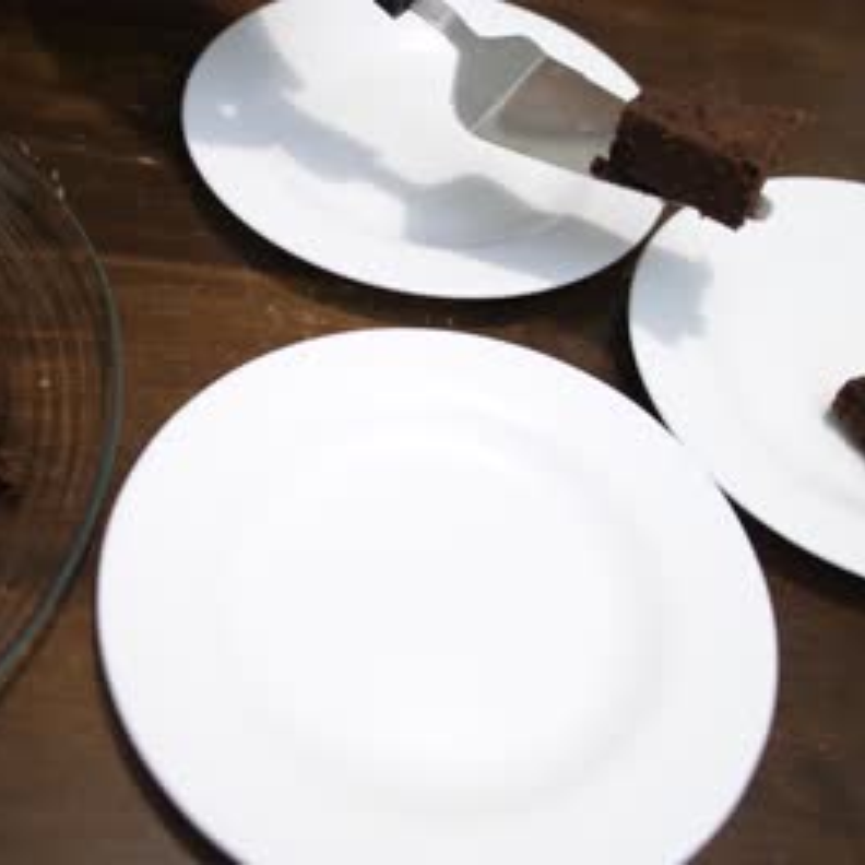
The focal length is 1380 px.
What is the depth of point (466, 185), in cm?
53.3
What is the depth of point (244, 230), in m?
0.512
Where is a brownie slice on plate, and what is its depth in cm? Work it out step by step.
Location: (699, 152)
Opposite edges: (611, 149), (781, 152)
Span in the image = sqrt((781 - 611)**2 + (152 - 149)**2) = 170 px
Actual span ~ 5.7 cm
Depth = focal length * actual span / span in the image = 1380 * 5.7 / 170 = 46.3 cm
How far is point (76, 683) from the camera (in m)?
0.405
